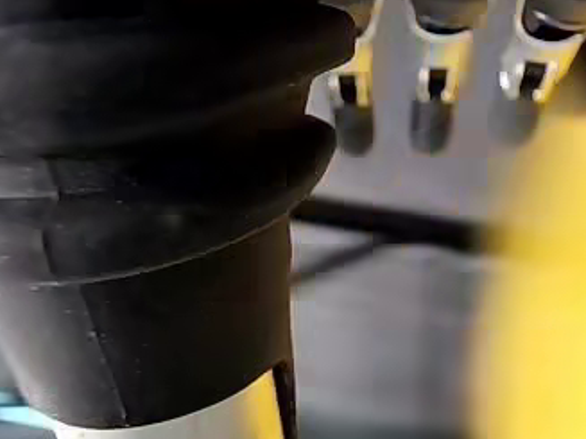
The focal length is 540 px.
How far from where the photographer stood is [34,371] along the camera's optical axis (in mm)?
75

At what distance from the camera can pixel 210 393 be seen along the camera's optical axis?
0.258ft

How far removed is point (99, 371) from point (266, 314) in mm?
22

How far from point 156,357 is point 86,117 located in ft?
0.114

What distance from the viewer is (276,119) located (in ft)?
0.218

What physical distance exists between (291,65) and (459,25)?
0.083 m

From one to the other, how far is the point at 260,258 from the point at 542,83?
10.7 cm

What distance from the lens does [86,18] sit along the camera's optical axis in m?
0.051

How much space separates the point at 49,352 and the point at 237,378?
2.5cm

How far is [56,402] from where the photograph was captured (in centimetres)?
7.7

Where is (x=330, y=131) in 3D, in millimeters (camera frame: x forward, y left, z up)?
(75, -5, 12)

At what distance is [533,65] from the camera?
0.442 feet

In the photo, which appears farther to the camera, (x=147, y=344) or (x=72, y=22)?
(x=147, y=344)

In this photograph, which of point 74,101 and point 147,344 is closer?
point 74,101

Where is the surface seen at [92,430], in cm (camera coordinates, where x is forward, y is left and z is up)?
(7.8, 2.7, -2.9)

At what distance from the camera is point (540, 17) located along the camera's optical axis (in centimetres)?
11.4

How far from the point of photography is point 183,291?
7.0 centimetres

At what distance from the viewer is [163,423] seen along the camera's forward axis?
79 millimetres

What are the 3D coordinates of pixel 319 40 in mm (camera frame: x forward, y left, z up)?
(63, -3, 21)
